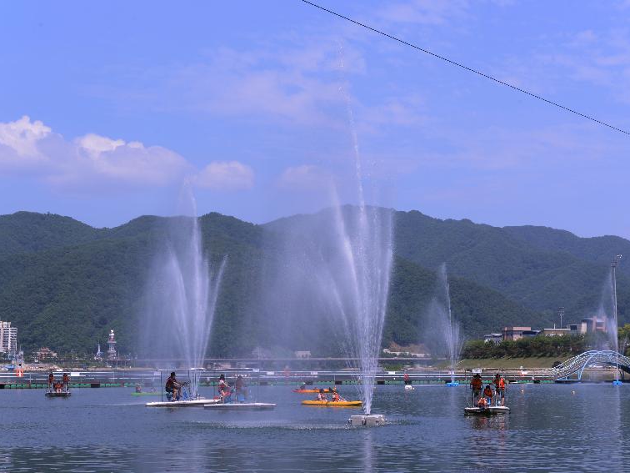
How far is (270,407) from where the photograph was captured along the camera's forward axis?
7261 cm

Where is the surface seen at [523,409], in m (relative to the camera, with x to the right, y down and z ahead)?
(16.35, 13.51, 76.19)

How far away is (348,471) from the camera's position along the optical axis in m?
36.3

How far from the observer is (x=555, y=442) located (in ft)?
155

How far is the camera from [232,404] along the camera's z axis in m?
71.9

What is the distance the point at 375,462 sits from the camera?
39068 millimetres

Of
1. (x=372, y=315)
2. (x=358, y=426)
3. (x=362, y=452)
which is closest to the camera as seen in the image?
(x=362, y=452)

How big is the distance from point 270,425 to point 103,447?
13.7m

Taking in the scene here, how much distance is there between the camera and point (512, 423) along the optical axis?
196 ft

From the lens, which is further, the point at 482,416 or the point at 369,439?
the point at 482,416

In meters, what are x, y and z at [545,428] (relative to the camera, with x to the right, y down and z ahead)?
(13.37, 11.12, 56.44)

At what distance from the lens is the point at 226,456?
41296 millimetres

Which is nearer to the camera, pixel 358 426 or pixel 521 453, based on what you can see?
pixel 521 453

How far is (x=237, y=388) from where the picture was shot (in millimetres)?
75637

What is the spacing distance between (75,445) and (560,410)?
133ft

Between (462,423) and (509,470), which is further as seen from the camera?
(462,423)

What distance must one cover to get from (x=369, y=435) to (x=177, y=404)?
2774 centimetres

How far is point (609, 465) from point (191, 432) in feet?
79.1

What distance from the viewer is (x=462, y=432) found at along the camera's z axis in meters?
53.3

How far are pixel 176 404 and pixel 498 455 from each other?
3943 centimetres

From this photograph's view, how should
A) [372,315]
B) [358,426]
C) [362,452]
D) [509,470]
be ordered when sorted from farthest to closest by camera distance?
[372,315], [358,426], [362,452], [509,470]

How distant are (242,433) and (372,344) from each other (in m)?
19.2

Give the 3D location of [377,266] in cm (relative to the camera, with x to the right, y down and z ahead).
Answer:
(435, 210, 6820)
